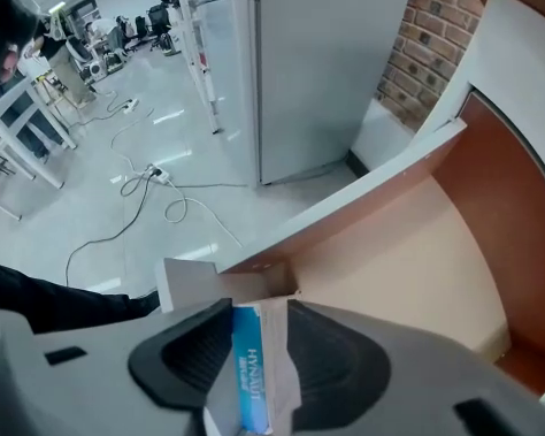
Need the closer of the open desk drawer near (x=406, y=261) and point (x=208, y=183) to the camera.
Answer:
open desk drawer near (x=406, y=261)
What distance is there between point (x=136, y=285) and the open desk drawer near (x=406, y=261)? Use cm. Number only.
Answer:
83
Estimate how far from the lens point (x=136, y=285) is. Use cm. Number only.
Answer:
56
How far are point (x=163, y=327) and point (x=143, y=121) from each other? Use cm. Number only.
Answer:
157
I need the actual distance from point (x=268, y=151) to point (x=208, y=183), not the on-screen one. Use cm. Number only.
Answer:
35
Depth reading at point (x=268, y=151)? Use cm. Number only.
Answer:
61
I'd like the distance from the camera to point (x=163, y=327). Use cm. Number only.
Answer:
6
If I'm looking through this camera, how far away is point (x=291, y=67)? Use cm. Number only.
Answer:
36
